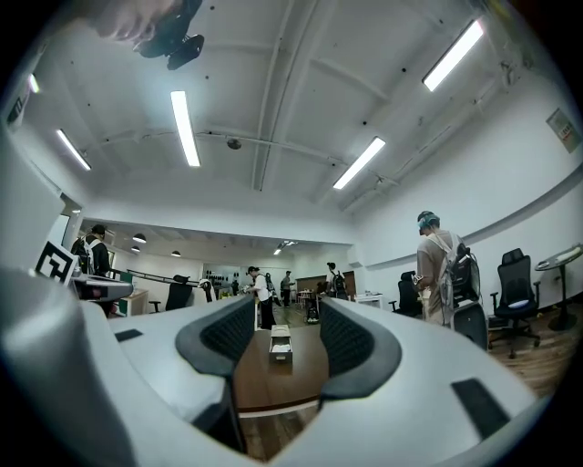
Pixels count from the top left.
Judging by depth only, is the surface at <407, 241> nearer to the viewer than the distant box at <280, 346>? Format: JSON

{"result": false}

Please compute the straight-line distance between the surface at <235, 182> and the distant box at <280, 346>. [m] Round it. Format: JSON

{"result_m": 3.51}

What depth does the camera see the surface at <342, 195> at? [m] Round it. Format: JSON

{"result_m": 3.60}

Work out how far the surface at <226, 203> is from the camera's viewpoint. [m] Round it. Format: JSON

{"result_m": 3.04}

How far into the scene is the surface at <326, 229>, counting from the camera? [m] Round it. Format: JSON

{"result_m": 3.63}

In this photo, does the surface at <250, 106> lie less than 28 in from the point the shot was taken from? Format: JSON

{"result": false}

